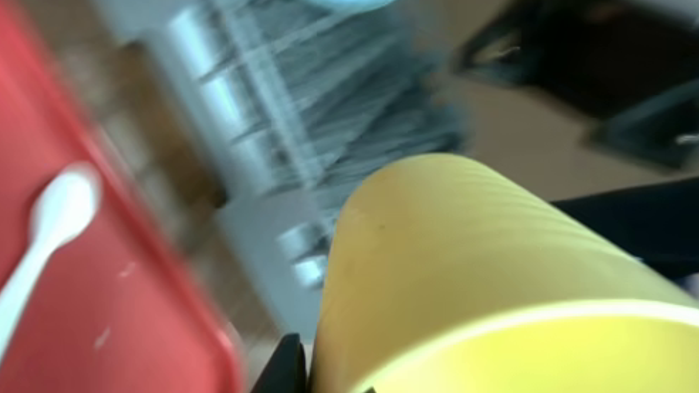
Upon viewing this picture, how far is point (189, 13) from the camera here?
1.052 feet

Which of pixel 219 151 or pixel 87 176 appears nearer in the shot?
pixel 87 176

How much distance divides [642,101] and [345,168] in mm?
306

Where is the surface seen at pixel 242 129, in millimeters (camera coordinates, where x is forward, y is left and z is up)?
(354, 84, 52)

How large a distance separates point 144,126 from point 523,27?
274 mm

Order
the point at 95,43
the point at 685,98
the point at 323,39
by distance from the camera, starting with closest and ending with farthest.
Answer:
1. the point at 685,98
2. the point at 95,43
3. the point at 323,39

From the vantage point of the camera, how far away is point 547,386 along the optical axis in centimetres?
11.4

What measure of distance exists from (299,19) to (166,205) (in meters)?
0.281

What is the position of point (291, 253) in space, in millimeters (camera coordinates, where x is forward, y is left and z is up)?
(391, 50, -48)

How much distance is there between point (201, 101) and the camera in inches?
13.71

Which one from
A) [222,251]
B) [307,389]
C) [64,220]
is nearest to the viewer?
[307,389]

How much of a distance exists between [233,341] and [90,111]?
0.708 feet

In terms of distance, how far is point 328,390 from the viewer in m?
0.068

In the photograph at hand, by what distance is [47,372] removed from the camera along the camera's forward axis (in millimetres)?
256

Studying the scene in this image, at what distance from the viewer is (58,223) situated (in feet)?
0.892

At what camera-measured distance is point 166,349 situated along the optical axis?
32.8cm

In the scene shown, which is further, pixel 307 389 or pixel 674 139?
pixel 674 139

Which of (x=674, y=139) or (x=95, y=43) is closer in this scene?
(x=674, y=139)

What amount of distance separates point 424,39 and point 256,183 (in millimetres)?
473

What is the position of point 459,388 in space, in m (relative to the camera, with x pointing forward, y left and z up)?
(0.120, -0.028, -0.049)

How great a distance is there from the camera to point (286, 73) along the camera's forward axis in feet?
1.612

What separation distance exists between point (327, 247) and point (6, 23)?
0.268 m

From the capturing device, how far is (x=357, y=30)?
24.23 inches
